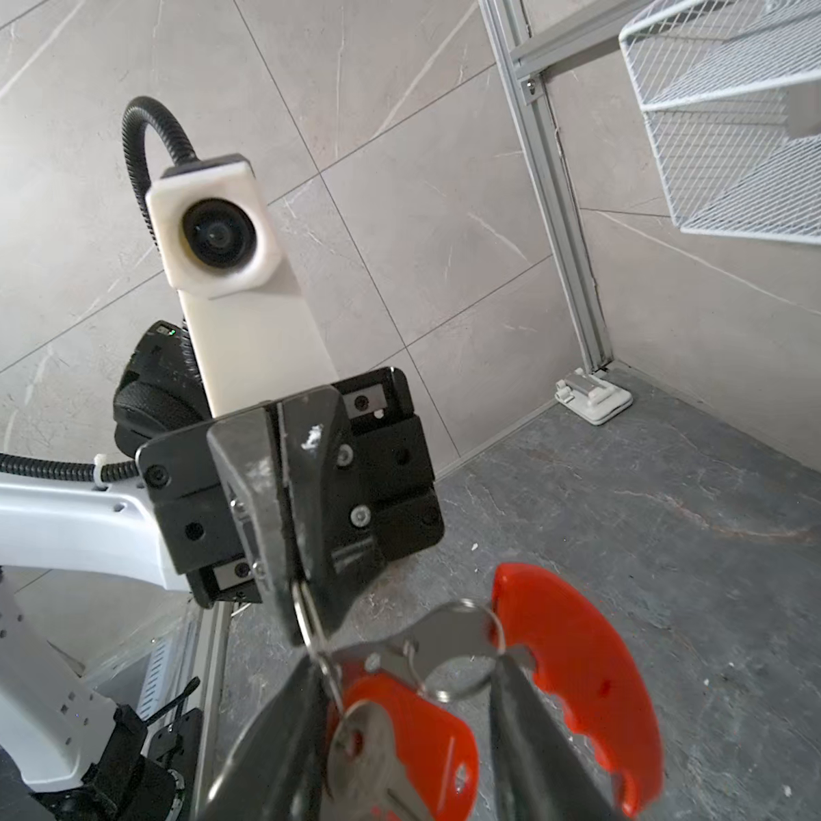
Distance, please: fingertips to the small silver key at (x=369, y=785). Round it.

2 centimeters

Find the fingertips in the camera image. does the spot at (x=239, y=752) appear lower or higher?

lower

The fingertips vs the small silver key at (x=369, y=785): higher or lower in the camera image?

higher

